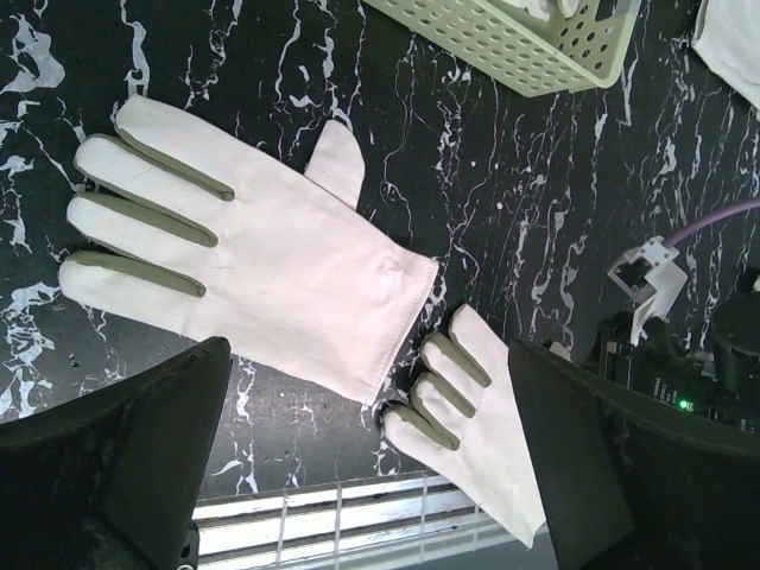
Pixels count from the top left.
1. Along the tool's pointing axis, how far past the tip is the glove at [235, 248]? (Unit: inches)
Along the tool axis, the glove at [235, 248] sits beyond the tool tip by 5.9 inches.
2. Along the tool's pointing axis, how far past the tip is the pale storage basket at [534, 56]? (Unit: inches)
Along the tool axis, the pale storage basket sits beyond the tool tip by 11.0 inches.
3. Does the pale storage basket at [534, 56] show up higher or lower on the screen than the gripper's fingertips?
In the 2D image, the pale storage basket at [534, 56] appears higher than the gripper's fingertips.
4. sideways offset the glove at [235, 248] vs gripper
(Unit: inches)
The lateral shift required before the jaws line up with the glove at [235, 248] is 3.7 inches to the left.
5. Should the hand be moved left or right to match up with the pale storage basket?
To grasp the pale storage basket, the jaws have to slide right.
